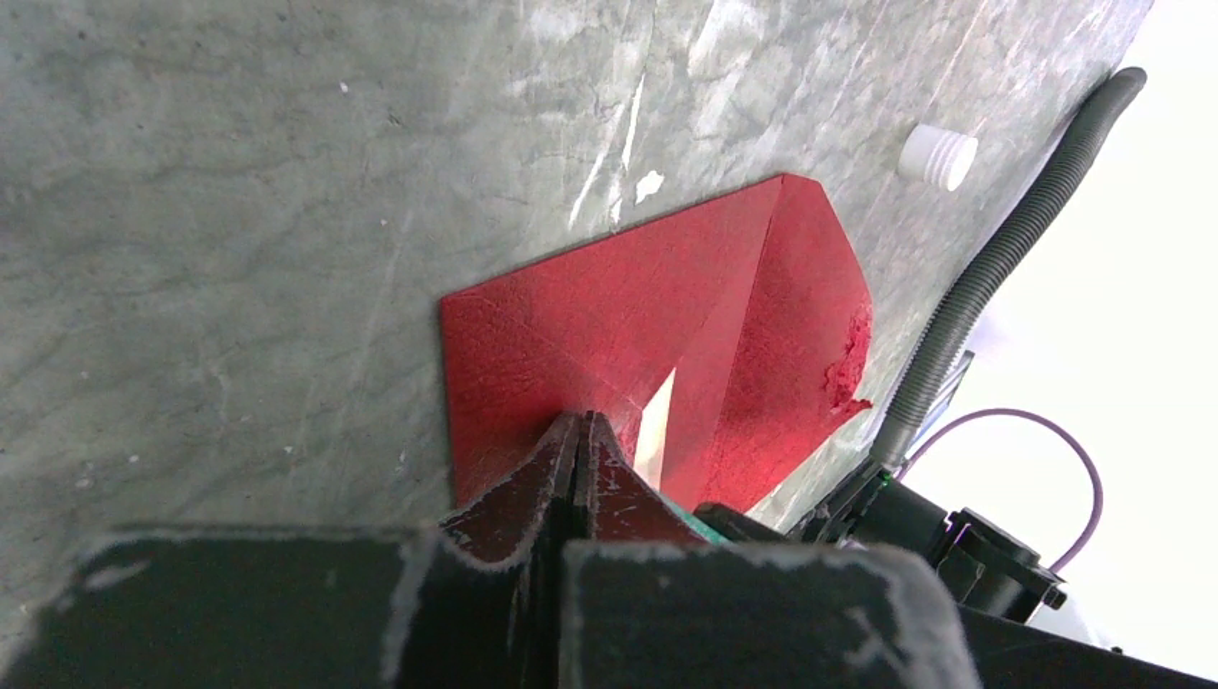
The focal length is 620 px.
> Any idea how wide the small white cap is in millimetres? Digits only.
25
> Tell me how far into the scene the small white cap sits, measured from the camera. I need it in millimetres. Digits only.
225
